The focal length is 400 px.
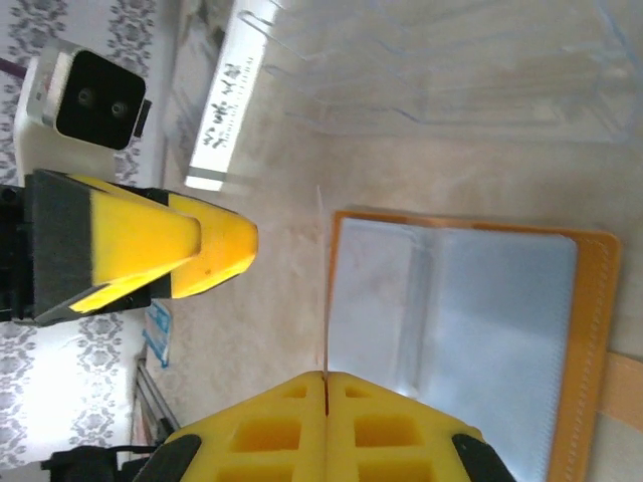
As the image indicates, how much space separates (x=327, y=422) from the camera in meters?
0.068

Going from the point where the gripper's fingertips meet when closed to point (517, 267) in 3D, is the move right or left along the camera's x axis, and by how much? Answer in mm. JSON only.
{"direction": "right", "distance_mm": 76}

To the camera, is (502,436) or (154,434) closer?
(502,436)

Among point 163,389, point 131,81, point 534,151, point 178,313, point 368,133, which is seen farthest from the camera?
point 163,389

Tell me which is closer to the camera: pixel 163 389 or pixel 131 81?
pixel 131 81

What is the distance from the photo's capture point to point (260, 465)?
58 mm

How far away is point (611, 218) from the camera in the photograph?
0.138m

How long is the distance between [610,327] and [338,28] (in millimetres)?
254

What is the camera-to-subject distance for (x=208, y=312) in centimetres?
46.0

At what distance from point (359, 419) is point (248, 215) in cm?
33.2

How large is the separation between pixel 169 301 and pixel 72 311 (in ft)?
1.524

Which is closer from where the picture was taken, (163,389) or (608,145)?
(608,145)

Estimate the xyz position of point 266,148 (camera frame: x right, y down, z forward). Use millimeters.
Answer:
(-51, -90, 367)

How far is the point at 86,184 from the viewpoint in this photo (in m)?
0.152

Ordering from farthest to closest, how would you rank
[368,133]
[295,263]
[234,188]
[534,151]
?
1. [234,188]
2. [295,263]
3. [368,133]
4. [534,151]

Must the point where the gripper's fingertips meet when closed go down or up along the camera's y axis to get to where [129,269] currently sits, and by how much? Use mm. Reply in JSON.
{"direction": "up", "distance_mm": 26}

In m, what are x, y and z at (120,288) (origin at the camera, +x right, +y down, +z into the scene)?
(-0.080, 0.017, 0.156)

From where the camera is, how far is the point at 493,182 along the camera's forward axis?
6.91 inches

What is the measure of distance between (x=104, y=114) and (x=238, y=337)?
24.5cm

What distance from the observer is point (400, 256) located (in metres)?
0.204

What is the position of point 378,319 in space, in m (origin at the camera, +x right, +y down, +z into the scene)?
(0.031, 0.040, 0.214)

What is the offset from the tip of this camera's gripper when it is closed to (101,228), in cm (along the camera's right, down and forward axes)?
(-7.9, -4.1, 4.7)

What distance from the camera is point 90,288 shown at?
0.140 m

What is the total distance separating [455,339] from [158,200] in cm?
16.8

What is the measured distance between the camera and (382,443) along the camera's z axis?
72 mm

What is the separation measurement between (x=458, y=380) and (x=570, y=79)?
130 mm

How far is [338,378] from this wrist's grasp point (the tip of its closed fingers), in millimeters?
10
